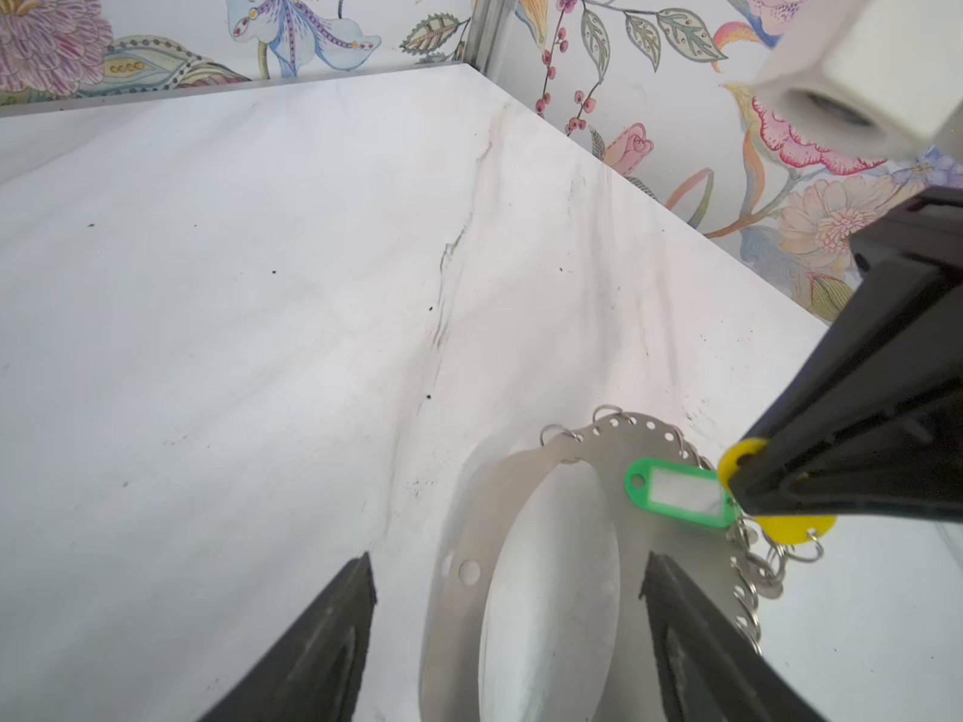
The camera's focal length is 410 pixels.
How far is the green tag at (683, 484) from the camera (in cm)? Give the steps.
True size ≈ 2.3 cm
Opposite edges: (675, 518), (688, 466)
Apparent size = √((688 - 675)² + (518 - 466)²) = 54 px
Depth = focal length · true size / apparent size = 410 · 2.3 / 54 = 17.5 cm
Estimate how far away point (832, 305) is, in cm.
51.0
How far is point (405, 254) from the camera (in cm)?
28.5
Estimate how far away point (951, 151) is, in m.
0.090
